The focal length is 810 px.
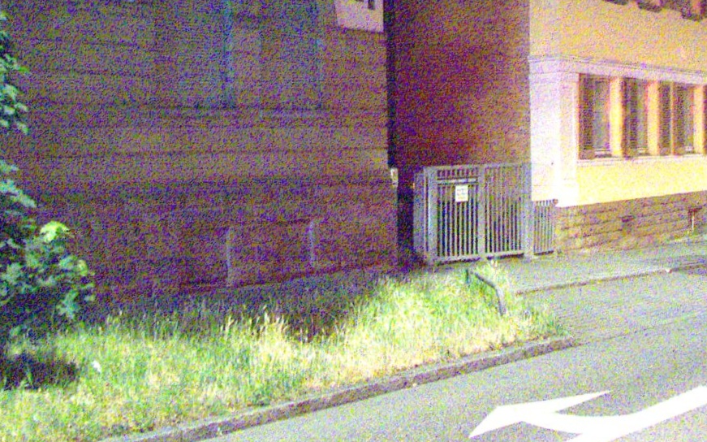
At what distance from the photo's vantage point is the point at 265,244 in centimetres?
992

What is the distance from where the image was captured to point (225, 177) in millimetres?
9491

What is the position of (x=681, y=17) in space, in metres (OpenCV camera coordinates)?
(7.12, -4.32, 18.43)

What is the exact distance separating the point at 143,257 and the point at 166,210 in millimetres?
577

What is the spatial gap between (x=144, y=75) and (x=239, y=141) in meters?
1.51

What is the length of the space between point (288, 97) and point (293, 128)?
436 millimetres

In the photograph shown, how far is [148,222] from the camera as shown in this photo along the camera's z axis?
341 inches

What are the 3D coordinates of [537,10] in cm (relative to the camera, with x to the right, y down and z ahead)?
(337, -377, 1523)

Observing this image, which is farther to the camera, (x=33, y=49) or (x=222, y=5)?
(x=222, y=5)

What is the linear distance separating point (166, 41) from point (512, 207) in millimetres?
7241

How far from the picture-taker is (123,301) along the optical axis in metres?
8.51

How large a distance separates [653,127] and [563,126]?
3976 millimetres

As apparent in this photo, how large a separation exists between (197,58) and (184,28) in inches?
14.9

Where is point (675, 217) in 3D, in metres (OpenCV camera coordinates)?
(6.93, -0.11, 18.50)

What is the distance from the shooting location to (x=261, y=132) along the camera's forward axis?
9853mm

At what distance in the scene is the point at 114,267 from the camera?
8.40m

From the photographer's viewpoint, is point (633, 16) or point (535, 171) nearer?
point (535, 171)

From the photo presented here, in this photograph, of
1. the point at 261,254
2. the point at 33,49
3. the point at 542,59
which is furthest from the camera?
the point at 542,59

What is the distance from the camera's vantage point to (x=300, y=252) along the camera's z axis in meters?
10.5

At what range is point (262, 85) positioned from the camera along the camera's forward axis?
390 inches

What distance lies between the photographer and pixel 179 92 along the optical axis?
9.14m

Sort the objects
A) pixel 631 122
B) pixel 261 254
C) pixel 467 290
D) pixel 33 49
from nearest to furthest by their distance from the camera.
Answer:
pixel 33 49, pixel 467 290, pixel 261 254, pixel 631 122
